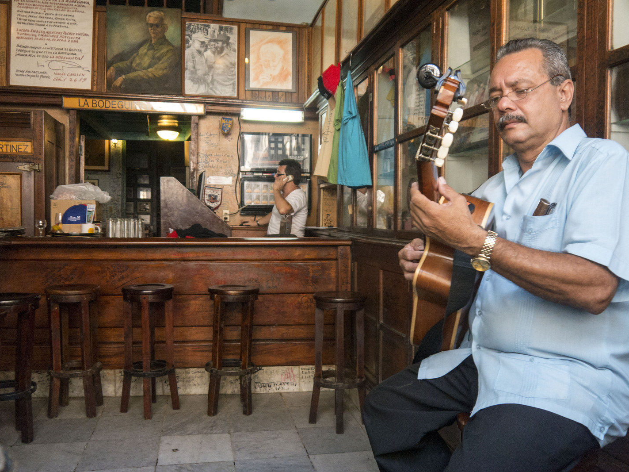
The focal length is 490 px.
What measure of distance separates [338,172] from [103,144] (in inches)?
298

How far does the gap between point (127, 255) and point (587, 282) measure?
3117mm

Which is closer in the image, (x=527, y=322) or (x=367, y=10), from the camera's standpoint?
(x=527, y=322)

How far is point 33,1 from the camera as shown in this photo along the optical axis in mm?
5846

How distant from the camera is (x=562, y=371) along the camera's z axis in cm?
118

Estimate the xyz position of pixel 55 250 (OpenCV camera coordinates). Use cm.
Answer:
(-182, 10, 351)

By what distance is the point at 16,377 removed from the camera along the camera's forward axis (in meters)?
2.83

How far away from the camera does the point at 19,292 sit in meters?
3.36

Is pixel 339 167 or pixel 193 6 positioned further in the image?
pixel 193 6

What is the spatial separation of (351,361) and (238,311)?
945 millimetres

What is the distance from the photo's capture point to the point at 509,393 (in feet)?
4.02

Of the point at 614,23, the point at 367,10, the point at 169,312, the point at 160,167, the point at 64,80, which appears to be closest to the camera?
the point at 614,23

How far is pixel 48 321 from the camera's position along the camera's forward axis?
3.41 m

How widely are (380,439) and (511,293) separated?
0.62 meters

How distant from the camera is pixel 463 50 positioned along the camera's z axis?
8.19ft

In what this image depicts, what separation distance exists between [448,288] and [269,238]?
2.29 meters

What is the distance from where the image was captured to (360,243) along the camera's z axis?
11.5ft

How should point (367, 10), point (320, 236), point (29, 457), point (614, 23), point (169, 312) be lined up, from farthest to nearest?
point (320, 236) > point (367, 10) > point (169, 312) > point (29, 457) > point (614, 23)

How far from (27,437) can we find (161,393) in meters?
0.97

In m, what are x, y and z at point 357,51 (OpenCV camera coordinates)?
(0.35, -1.46, 3.92)

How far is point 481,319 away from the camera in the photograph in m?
1.44

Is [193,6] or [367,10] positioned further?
[193,6]

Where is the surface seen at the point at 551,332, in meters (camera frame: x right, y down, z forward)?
(0.59, 0.24, 1.23)
